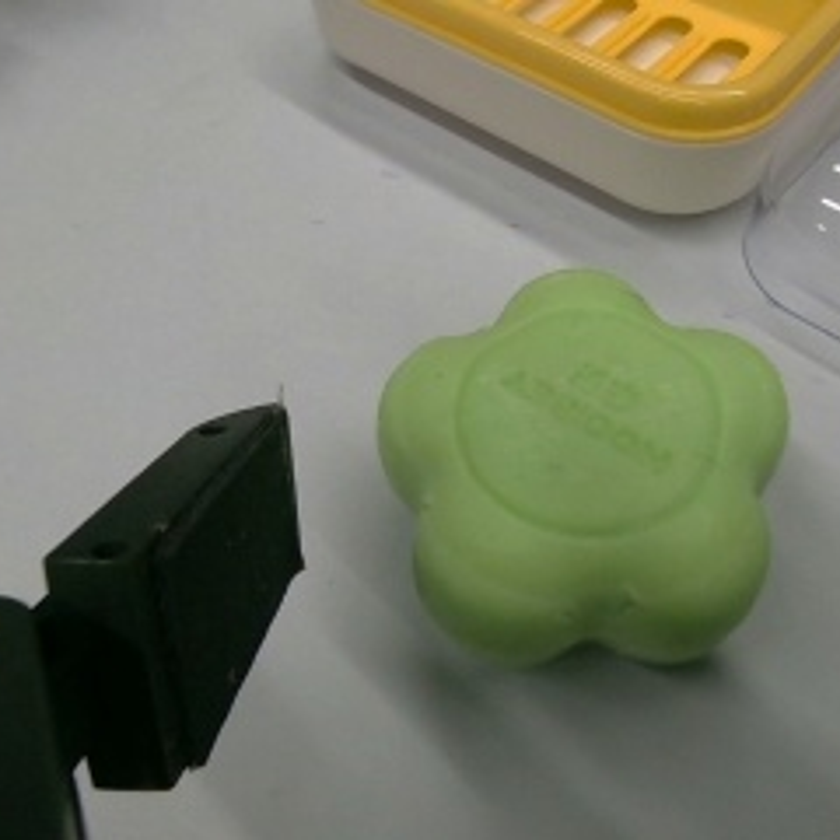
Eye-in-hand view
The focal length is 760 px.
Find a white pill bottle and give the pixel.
Not in view.

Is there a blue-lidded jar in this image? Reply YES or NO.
NO.

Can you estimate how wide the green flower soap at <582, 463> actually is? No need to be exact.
6 cm.

